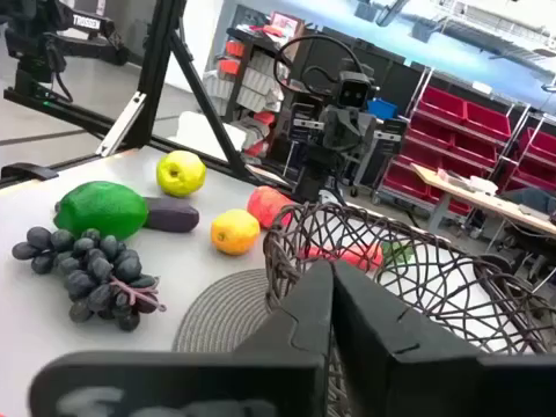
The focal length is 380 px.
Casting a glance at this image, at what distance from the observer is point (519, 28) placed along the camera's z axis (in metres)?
3.92

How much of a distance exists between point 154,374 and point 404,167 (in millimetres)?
4201

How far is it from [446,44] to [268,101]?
2.95 m

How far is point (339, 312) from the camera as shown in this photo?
88 millimetres

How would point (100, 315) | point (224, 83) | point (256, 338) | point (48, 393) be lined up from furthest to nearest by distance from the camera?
point (224, 83) > point (100, 315) > point (256, 338) > point (48, 393)

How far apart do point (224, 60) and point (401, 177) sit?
2379mm

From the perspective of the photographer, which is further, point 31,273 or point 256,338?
point 31,273

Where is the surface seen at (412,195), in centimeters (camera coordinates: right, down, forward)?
(146.2, -14.4, 398.9)

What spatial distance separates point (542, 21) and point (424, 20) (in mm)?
1220

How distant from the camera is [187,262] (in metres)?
0.43

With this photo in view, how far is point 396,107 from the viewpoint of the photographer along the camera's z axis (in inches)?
160.56

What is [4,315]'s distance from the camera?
28.4 cm

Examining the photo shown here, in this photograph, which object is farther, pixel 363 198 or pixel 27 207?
pixel 363 198

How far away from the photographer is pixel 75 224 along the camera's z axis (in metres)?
0.37

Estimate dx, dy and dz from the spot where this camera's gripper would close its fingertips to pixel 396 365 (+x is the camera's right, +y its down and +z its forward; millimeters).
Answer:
(3, 5, -53)

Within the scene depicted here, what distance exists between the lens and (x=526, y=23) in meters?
3.74

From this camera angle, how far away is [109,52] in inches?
33.05

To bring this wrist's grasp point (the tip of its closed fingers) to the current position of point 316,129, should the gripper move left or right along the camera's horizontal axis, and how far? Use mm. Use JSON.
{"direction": "right", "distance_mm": 47}

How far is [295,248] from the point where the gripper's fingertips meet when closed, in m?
0.29

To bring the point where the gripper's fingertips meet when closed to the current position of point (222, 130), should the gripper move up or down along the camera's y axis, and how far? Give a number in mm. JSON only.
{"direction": "up", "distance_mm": 169}

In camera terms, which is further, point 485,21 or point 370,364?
point 485,21

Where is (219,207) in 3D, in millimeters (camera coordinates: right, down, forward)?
(-91, -1, 594)

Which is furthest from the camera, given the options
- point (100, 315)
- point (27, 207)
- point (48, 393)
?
point (27, 207)

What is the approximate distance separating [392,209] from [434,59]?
193.4 centimetres

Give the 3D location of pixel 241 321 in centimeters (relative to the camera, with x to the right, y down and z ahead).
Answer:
(-3.5, 10.9, 36.3)

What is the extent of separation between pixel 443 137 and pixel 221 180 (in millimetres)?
3811

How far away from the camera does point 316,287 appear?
84 millimetres
